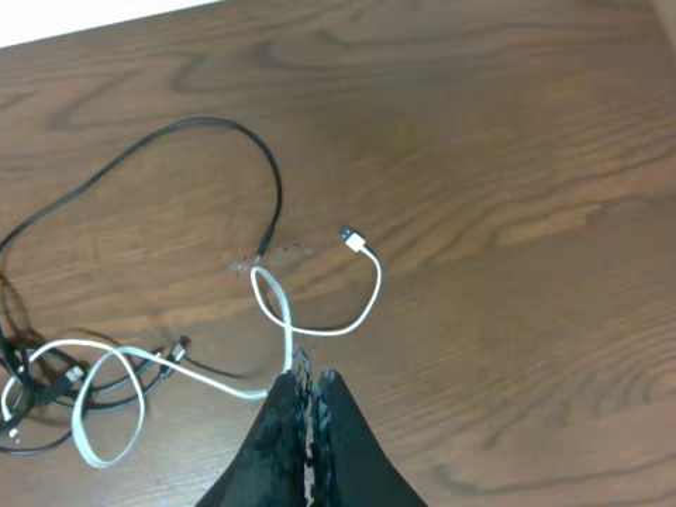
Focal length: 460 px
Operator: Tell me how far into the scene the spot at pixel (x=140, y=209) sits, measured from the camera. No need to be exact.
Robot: about 0.45 m
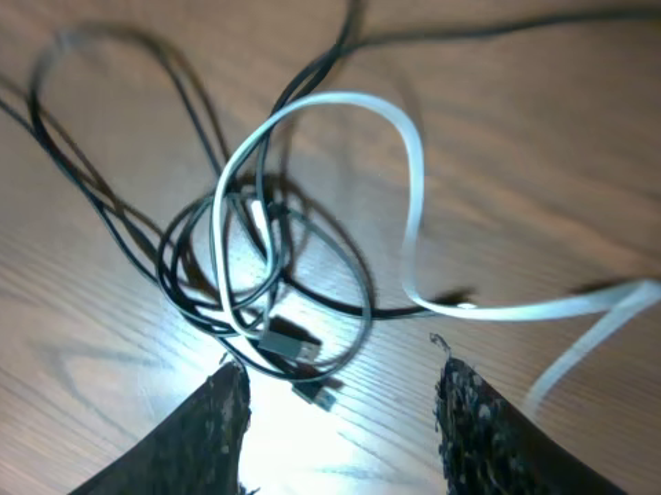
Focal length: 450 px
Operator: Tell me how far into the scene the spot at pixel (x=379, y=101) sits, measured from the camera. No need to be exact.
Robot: about 0.26 m
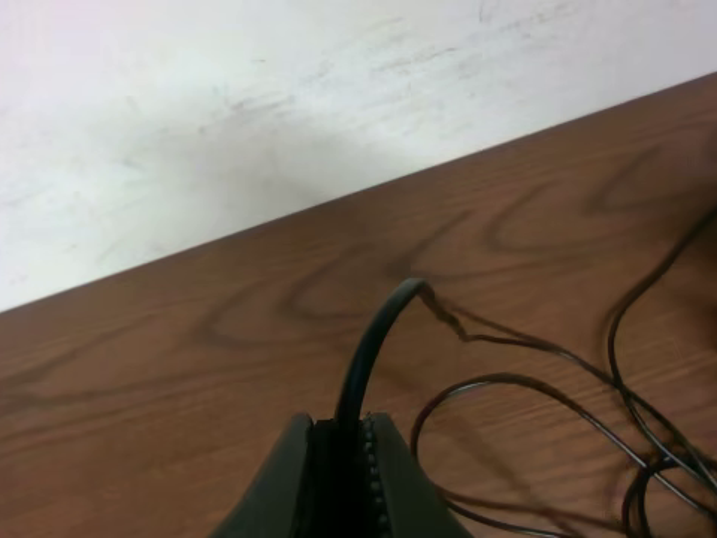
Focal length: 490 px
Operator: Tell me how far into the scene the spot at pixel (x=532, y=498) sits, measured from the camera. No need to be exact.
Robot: about 0.36 m
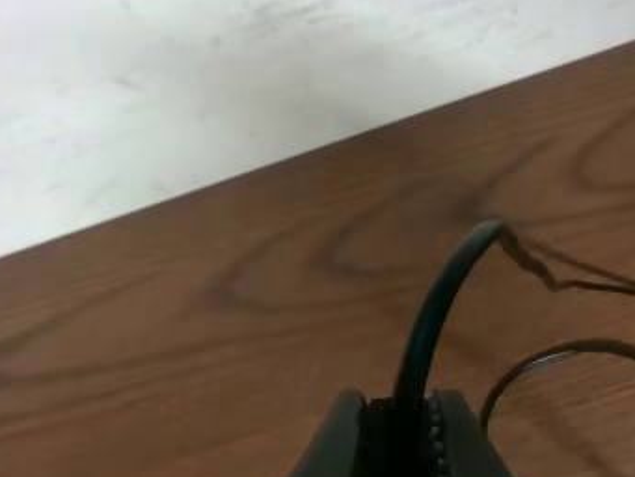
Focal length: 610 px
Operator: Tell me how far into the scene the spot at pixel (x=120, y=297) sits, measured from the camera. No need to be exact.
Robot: about 0.50 m
